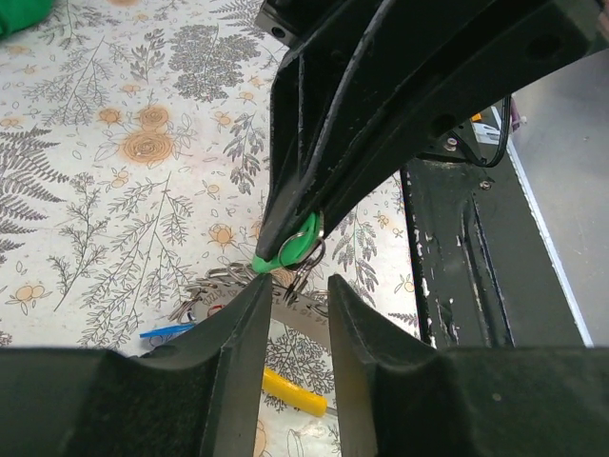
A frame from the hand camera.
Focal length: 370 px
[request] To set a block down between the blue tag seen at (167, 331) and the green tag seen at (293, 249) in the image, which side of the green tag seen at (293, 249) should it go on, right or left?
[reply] left
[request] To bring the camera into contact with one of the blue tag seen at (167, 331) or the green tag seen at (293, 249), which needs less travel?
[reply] the green tag
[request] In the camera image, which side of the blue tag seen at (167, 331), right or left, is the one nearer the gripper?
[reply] right
